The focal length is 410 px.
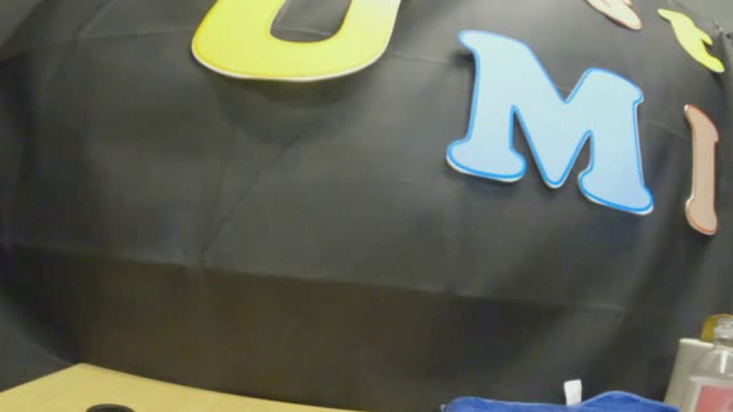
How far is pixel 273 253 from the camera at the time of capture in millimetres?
520

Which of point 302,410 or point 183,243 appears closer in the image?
point 302,410

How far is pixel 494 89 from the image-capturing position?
62.4 cm

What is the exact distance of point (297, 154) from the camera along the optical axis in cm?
55.9

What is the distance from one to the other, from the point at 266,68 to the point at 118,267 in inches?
15.21

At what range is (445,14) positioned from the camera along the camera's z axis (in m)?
0.662

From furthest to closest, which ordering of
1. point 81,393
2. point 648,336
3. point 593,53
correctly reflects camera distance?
point 593,53, point 648,336, point 81,393

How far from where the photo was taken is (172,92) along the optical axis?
0.556 m

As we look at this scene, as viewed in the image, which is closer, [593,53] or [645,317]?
[645,317]

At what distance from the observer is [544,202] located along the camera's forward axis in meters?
0.578

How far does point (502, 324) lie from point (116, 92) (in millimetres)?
723

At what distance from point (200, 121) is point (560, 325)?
63.5 centimetres

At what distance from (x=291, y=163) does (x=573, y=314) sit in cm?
48.6

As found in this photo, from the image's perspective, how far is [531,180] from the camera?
1.921ft

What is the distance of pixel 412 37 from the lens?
636mm

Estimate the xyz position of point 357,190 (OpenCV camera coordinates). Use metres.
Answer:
(-0.013, -0.025, 0.554)

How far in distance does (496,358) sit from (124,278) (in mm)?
549

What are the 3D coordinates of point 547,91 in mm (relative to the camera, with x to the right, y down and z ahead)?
(302, -245, 637)

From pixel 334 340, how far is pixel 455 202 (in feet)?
0.897

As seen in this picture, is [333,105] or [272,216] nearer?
[272,216]

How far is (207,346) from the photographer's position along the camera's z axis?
0.486m

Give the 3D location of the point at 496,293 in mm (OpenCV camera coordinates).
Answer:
(183, 136, 534)

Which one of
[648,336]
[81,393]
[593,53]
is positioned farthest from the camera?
[593,53]
